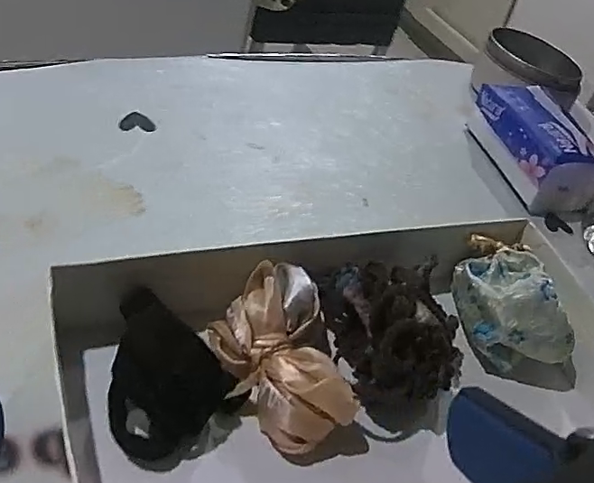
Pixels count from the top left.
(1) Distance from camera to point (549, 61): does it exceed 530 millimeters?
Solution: yes
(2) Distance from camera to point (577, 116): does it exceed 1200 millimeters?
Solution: no
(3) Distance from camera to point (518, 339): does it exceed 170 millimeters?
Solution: yes
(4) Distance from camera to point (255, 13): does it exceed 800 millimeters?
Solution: yes
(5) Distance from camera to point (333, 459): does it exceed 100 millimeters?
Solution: yes
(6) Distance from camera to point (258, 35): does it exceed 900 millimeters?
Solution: yes
